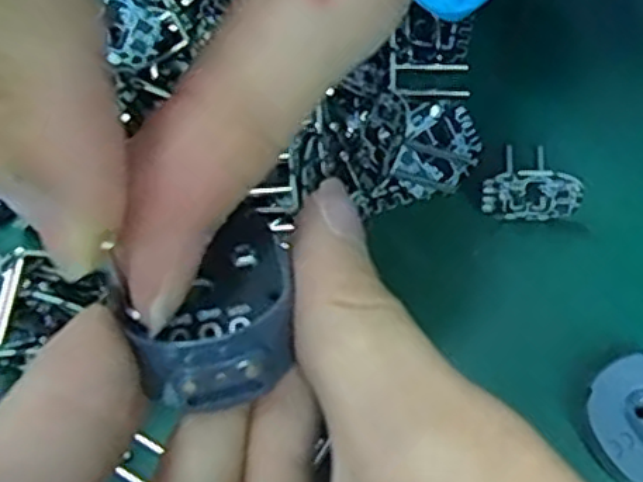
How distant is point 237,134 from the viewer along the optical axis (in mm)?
108

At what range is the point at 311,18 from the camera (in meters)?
0.114

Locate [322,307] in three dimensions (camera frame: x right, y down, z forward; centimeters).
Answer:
(0.0, 0.9, 11.1)

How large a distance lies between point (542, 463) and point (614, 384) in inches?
3.52

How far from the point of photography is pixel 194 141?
10.6cm

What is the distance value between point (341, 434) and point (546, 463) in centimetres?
2.6

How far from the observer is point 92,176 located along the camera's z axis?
0.093m

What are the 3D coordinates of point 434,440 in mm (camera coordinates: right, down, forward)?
(13, 22, 89)

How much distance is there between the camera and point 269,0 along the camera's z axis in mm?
113

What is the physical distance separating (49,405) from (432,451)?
0.042m

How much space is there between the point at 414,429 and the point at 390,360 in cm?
1.4

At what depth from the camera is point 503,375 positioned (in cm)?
18.9

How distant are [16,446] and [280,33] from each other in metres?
0.061

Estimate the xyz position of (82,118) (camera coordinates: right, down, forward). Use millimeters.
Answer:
(-25, -13, 91)

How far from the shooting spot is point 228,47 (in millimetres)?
112

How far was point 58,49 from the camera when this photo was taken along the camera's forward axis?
3.47 inches

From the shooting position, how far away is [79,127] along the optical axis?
9.1 cm
